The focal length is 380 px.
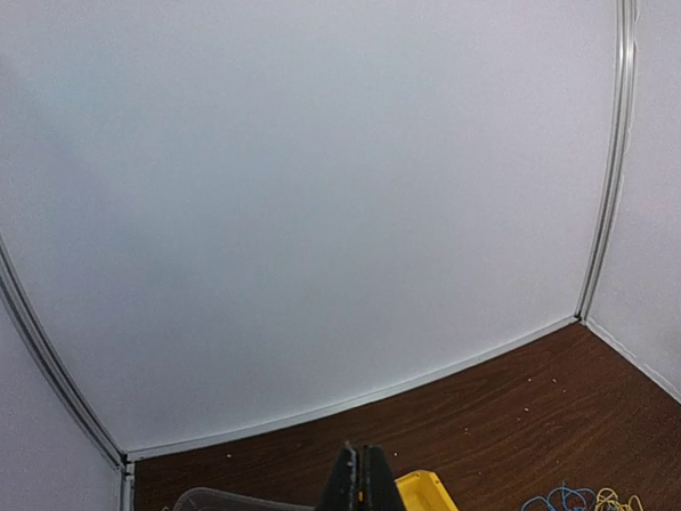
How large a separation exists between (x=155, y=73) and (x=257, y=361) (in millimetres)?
487

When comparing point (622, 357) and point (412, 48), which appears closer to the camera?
point (412, 48)

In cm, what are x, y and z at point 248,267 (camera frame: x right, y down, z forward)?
(-14.1, 1.8, 57.5)

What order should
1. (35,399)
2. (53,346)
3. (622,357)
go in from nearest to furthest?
(35,399), (53,346), (622,357)

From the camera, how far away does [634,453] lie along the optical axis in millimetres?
507

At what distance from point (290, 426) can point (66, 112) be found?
659 millimetres

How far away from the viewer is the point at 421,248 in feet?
2.168

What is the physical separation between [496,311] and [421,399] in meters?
0.258

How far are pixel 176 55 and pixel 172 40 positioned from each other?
21 mm

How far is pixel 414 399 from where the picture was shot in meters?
0.732

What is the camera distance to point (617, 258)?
781mm

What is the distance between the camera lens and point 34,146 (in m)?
0.395

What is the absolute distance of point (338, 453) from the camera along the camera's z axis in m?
0.634

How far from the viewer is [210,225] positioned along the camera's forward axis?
529 mm

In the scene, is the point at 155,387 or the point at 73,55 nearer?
the point at 73,55

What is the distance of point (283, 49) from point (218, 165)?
180 mm

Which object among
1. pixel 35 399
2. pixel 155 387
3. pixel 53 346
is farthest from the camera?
pixel 155 387

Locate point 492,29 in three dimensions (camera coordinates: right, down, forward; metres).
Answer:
(0.246, -0.375, 0.524)

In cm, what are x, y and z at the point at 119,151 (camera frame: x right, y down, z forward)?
(-29.5, -13.9, 44.3)

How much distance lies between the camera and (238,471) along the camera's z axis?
0.606m

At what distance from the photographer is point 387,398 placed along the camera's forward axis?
0.743 meters

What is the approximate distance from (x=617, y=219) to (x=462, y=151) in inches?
19.66

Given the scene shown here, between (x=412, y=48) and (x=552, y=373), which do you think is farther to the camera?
(x=552, y=373)
